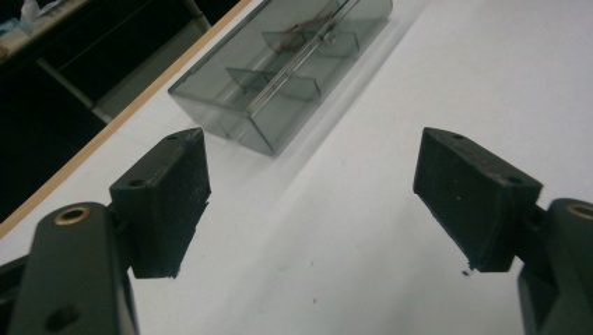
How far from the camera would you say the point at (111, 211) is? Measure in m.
Its depth is about 0.08 m.

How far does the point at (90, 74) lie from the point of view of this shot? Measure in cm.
I'd estimate 141 cm.

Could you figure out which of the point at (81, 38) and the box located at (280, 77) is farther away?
the point at (81, 38)

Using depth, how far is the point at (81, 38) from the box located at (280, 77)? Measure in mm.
About 1586 mm, straight-line.

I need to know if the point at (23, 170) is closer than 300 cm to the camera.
Yes

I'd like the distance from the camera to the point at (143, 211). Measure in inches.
3 in from the camera.

